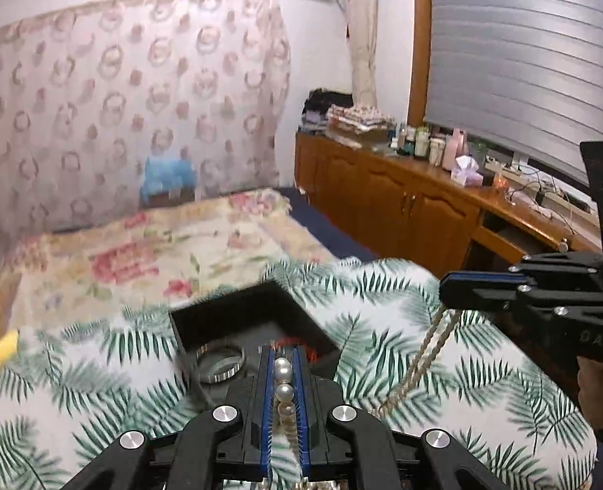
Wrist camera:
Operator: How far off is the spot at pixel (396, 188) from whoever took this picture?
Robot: ~1543 mm
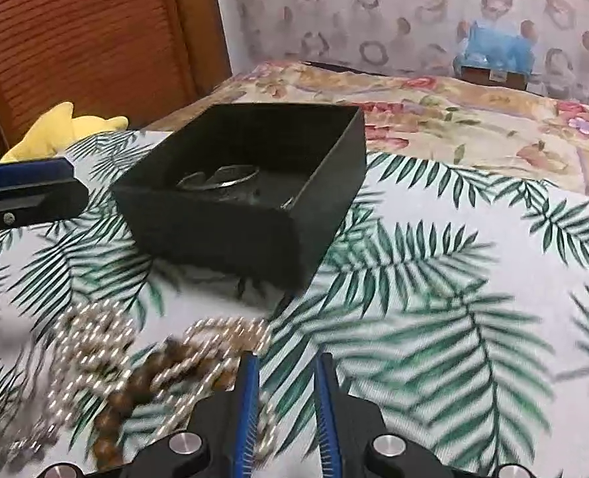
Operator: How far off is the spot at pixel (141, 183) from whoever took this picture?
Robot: ~262 mm
